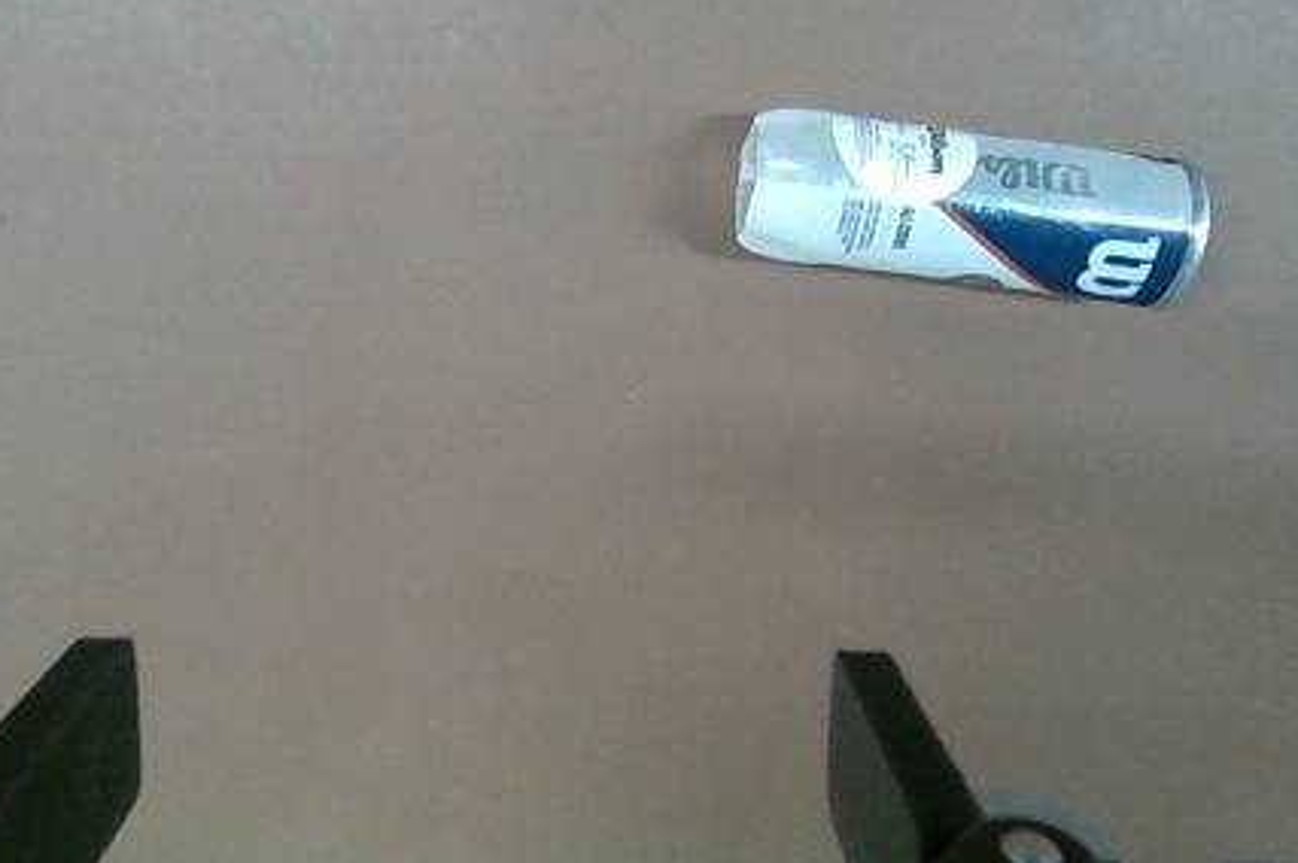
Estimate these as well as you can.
Side to side, the width of the Wilson can is about 7.0 centimeters.
The actual length of the Wilson can is close to 21.9 centimeters.
